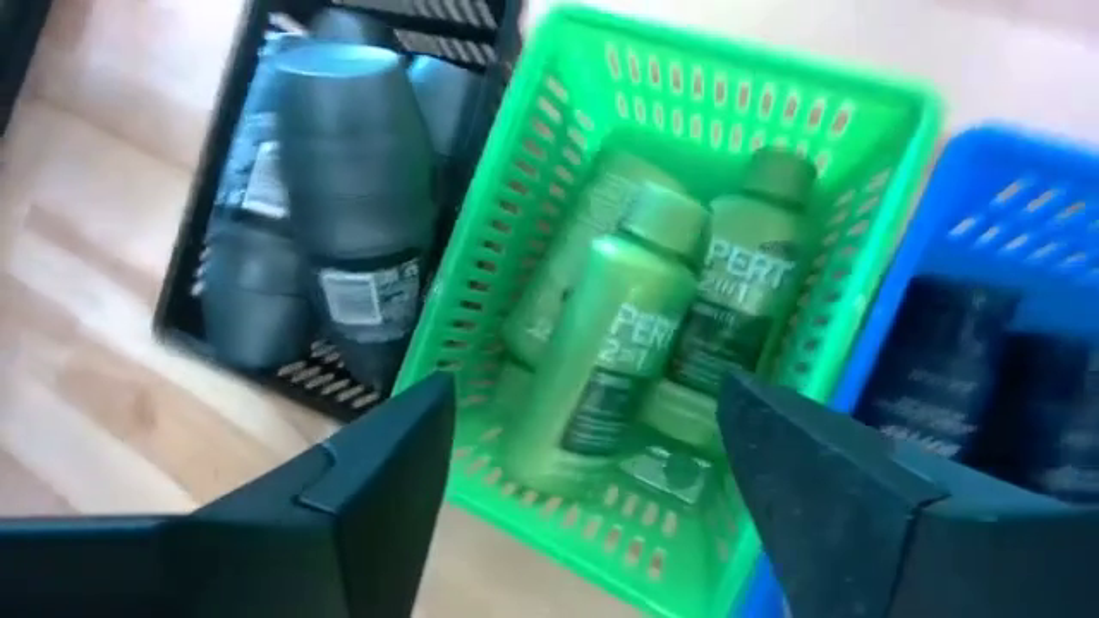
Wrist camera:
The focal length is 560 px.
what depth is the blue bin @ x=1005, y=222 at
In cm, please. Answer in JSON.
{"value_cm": 15.6}

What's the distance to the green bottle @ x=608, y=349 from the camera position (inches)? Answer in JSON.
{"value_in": 6.4}

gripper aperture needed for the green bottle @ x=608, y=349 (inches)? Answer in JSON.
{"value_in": 1.4}

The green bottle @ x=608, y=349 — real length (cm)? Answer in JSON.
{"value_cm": 9.9}

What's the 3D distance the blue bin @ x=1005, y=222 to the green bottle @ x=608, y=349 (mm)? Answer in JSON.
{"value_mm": 117}

